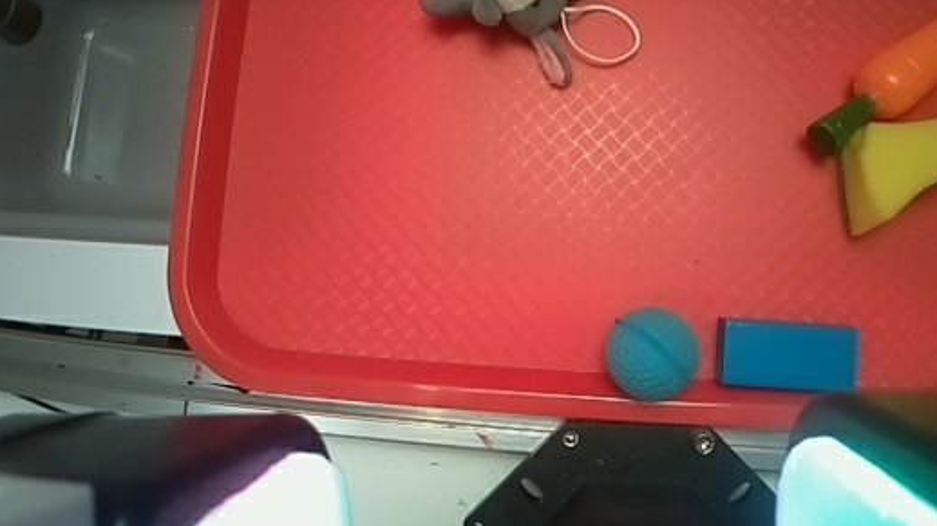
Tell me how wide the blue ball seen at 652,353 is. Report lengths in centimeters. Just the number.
3.8

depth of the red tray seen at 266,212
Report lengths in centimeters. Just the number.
28.6

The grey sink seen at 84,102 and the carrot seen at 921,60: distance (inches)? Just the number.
16.8

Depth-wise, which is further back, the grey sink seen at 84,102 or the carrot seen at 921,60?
grey sink

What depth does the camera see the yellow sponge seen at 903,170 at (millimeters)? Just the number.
254

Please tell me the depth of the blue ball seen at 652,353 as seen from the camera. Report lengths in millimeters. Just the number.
238

